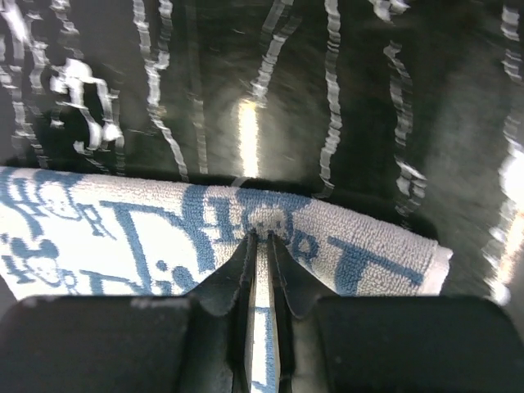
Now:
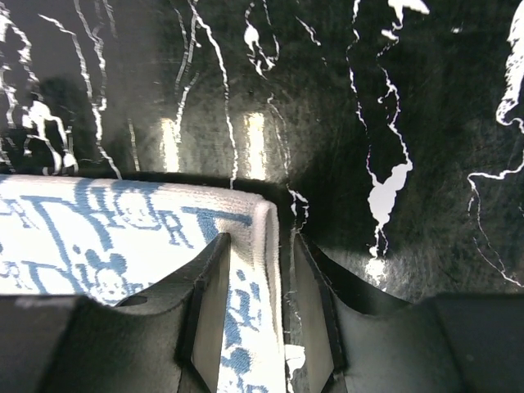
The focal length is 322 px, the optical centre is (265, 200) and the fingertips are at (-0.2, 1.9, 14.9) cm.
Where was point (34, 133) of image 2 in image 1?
[66, 100]
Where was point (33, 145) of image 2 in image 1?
[65, 114]
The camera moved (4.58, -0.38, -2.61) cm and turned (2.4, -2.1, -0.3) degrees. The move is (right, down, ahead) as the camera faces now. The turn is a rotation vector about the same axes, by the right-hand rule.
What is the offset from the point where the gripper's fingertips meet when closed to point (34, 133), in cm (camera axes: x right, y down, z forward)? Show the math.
In image 1: (66, 100)
Lens distortion: small
With the camera's turn undone = (66, 100) rotated by (-2.4, 2.1, 0.3) degrees = (85, 116)
Parallax in x = 85 - 34 = 51 px
Pixels from centre = 85 - 265 = -180 px
Depth = (focal length * move right - pixels from centre * move ahead) / parallax = (322 * 4.58 - (-180) * (-2.61)) / 51 = (1474.76 - 469.8) / 51 = 1004.96 / 51 = 19.7 cm
Right of the camera: about -14.4 cm
Down from the camera: about -4.1 cm
Offset = (right, down, depth) - fingertips = (-14.4, -4.1, 19.7) - (-0.2, 1.9, 14.9) = (-14.2, -6.0, 4.8) cm
If I closed now, would that point be between the fingertips? no
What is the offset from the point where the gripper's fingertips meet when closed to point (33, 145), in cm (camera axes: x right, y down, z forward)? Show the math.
In image 1: (65, 114)
Lens distortion: small
With the camera's turn undone = (65, 114) rotated by (-2.4, 2.1, 0.3) degrees = (83, 129)
Parallax in x = 83 - 33 = 50 px
Pixels from centre = 83 - 265 = -182 px
Depth = (focal length * move right - pixels from centre * move ahead) / parallax = (322 * 4.58 - (-182) * (-2.61)) / 50 = (1474.76 - 475.02) / 50 = 999.74 / 50 = 20.0 cm
Right of the camera: about -14.7 cm
Down from the camera: about -3.4 cm
Offset = (right, down, depth) - fingertips = (-14.7, -3.4, 20.0) - (-0.2, 1.9, 14.9) = (-14.5, -5.3, 5.1) cm
If I closed now, would that point be between the fingertips? no
